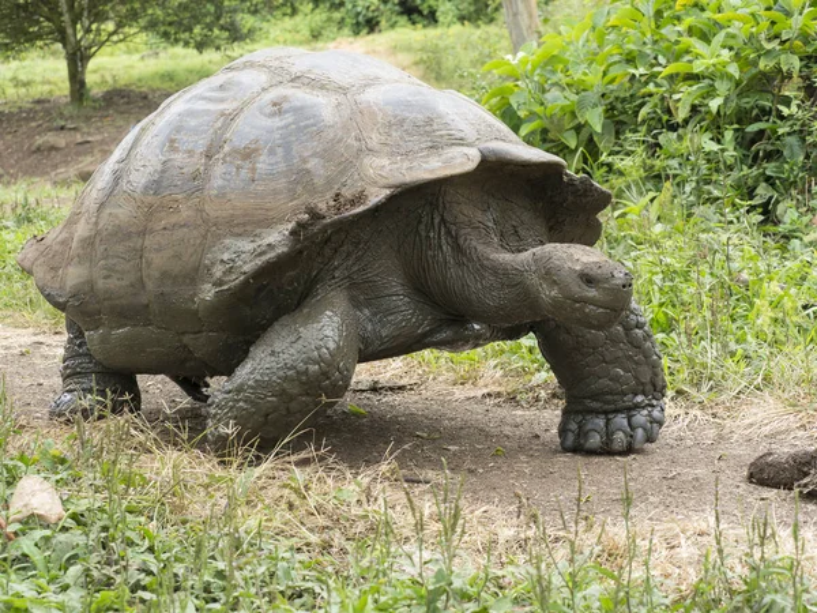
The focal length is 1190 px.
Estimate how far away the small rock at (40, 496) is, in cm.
304.9
